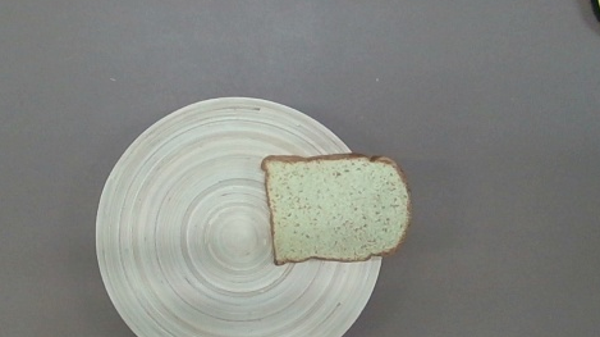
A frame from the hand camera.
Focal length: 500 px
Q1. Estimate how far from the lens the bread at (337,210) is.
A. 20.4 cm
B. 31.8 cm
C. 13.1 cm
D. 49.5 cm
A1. D

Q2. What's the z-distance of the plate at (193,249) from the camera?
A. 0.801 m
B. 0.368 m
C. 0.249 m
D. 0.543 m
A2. D

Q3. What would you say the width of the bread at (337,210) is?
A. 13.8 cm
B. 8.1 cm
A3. A

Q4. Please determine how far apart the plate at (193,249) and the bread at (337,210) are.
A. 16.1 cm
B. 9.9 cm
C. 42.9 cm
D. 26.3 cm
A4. A

